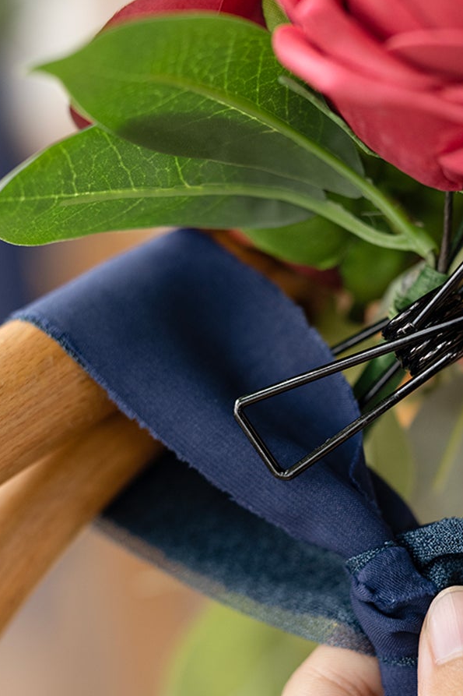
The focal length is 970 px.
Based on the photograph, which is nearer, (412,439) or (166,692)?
(412,439)

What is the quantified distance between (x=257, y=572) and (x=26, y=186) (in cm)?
14

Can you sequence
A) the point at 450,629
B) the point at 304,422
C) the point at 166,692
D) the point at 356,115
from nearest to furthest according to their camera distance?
1. the point at 356,115
2. the point at 450,629
3. the point at 304,422
4. the point at 166,692

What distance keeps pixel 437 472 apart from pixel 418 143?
0.18 m

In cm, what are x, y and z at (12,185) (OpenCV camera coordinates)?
(-5, -4, 24)

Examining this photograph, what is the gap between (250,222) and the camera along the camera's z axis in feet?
0.97

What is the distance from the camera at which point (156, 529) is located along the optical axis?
33cm

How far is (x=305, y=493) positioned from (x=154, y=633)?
670 mm

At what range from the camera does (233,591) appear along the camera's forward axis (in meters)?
0.31

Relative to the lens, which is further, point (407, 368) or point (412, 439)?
point (412, 439)

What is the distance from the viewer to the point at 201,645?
423 millimetres

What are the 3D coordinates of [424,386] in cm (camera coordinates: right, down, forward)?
(7, 1, 36)

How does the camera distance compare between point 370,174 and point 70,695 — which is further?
point 70,695

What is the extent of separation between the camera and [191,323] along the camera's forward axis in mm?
316

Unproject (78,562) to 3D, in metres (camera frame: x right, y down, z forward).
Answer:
(-0.16, 0.22, 0.99)

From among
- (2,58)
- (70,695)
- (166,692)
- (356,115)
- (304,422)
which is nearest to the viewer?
(356,115)

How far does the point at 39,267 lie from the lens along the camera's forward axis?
126 centimetres

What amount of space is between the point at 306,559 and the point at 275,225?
107 mm

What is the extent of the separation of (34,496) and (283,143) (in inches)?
5.2

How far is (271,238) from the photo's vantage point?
12.2 inches

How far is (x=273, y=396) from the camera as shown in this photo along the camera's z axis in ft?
0.96

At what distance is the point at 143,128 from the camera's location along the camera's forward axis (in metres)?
0.24

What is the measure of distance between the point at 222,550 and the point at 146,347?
0.08m
